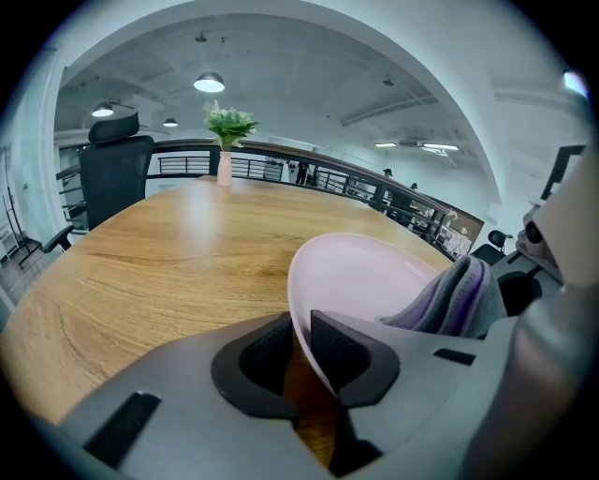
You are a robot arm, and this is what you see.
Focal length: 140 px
When the surface at (274, 317) and the plate seen at (366, 275) are compared by distance to the camera, the closer is the surface at (274, 317).
In the depth comparison of the surface at (216, 146) and the surface at (390, 141), the closer one is the surface at (216, 146).
In camera coordinates, the surface at (368, 148) has a depth of 4.925 metres.
The z-distance from the camera to the surface at (314, 283) is 0.146 metres.
In terms of distance to the camera, between the surface at (357, 327) and the surface at (334, 166) the larger belongs to the surface at (334, 166).
The straight-line distance between the plate seen at (366, 275) and the surface at (357, 327) is 0.113 metres.
distance from the surface at (334, 166) to the surface at (390, 141) is roughly 5.675 metres
